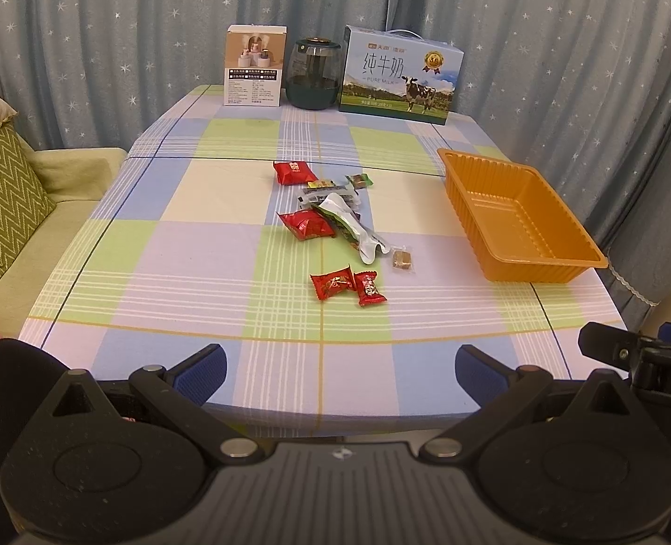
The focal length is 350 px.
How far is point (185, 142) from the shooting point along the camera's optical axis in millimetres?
589

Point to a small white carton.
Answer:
[255,67]

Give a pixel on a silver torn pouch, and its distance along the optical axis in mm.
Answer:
(351, 226), 432 mm

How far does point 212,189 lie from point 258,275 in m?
0.191

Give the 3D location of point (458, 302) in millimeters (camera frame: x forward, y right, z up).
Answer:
(402, 147, -37)

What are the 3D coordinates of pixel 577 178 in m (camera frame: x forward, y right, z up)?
(1.121, 0.964, 0.370)

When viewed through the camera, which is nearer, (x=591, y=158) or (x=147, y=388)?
(x=147, y=388)

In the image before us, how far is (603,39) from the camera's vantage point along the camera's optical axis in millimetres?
737

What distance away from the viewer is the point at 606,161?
1.008 meters

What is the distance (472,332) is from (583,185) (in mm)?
1195

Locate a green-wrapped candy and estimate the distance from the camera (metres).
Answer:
(360, 180), 0.542 metres

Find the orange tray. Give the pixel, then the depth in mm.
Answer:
(580, 266), 382 mm

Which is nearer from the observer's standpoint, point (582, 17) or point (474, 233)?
point (474, 233)

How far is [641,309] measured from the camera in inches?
43.07

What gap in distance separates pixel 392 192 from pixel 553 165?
3.406 ft

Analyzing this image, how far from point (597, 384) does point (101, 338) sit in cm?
39.2

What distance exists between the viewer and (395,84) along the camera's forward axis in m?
0.730

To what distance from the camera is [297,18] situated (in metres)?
0.807

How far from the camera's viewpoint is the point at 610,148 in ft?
3.186

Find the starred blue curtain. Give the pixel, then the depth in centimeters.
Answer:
(116,27), 68.1 centimeters

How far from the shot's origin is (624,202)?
114.0 cm

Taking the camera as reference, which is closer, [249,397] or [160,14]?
[249,397]

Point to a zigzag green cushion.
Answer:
(4, 200)
